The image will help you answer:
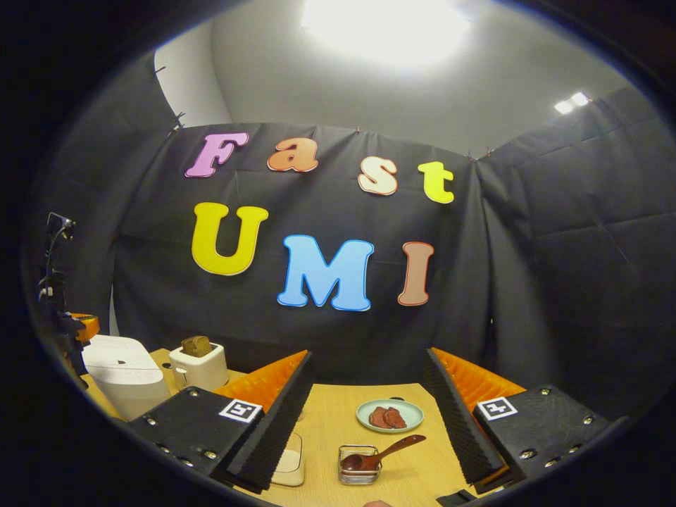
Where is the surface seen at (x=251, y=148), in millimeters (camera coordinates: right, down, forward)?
(-440, -573, 944)

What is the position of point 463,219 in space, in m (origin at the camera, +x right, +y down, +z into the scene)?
(0.607, -0.194, 0.974)

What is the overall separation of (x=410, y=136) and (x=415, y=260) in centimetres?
163.4

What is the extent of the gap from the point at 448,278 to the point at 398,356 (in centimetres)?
45.4

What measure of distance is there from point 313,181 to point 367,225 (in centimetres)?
32.9

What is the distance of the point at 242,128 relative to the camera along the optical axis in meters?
0.961

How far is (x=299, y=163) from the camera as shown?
97.0 centimetres

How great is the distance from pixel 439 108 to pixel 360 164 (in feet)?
4.359

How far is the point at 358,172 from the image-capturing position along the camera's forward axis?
996 mm

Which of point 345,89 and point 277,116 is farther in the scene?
point 277,116

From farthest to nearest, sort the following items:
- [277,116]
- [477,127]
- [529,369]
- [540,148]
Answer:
1. [277,116]
2. [477,127]
3. [540,148]
4. [529,369]

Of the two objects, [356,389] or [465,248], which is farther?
[465,248]

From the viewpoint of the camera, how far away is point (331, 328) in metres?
0.842

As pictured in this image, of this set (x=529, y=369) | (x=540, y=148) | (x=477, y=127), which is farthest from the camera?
(x=477, y=127)

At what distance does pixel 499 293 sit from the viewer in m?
0.753

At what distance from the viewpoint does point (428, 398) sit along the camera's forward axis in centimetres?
60.4

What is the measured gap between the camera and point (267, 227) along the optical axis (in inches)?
35.00

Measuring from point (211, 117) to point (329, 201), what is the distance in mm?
2139

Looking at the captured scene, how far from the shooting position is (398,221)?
958 millimetres

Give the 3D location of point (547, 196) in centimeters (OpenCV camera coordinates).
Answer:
(82.7, -27.5, 58.7)

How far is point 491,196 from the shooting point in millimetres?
920

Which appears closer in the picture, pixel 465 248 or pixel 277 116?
pixel 465 248

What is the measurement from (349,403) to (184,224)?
40.24 inches
